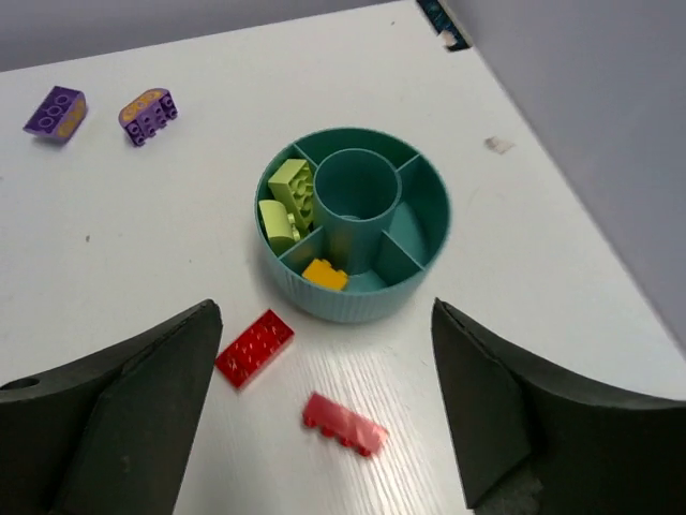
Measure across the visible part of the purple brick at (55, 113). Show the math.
Actual size ≈ 4.2 cm
Endpoints: (42, 103), (76, 128)
Size in the image = √((76 − 42)² + (128 − 103)²) = 42 px
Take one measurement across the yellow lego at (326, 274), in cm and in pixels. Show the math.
Actual size ≈ 3.0 cm
Endpoints: (309, 266), (346, 284)
Size in the image = √((346 − 309)² + (284 − 266)²) = 41 px
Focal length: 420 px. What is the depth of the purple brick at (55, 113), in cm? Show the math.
Distance from the camera = focal length × actual size ÷ size in the image = 420 × 4.2 ÷ 42 = 42.0 cm
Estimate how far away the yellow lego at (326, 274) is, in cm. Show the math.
Distance from the camera = focal length × actual size ÷ size in the image = 420 × 3.0 ÷ 41 = 30.7 cm
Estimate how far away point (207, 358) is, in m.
0.13
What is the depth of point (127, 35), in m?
0.51
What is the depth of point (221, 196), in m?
0.41
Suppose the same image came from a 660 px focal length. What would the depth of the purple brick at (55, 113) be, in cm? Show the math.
Distance from the camera = focal length × actual size ÷ size in the image = 660 × 4.2 ÷ 42 = 66.0 cm
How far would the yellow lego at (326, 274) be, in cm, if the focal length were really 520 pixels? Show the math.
Distance from the camera = focal length × actual size ÷ size in the image = 520 × 3.0 ÷ 41 = 38.0 cm
